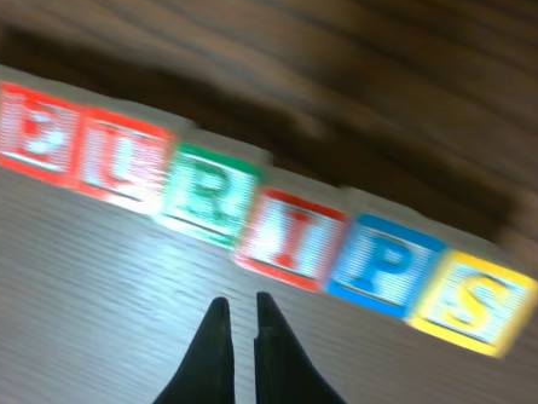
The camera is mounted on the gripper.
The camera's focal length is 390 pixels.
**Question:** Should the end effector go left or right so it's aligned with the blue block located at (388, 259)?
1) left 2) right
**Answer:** 2

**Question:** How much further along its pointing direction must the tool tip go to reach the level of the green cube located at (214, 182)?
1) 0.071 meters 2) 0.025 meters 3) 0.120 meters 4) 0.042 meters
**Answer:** 4

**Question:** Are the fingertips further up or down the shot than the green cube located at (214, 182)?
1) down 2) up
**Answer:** 1

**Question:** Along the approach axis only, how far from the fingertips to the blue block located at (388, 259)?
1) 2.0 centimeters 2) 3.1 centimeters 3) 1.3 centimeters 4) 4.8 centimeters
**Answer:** 2

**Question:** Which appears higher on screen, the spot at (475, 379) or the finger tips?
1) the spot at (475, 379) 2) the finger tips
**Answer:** 2

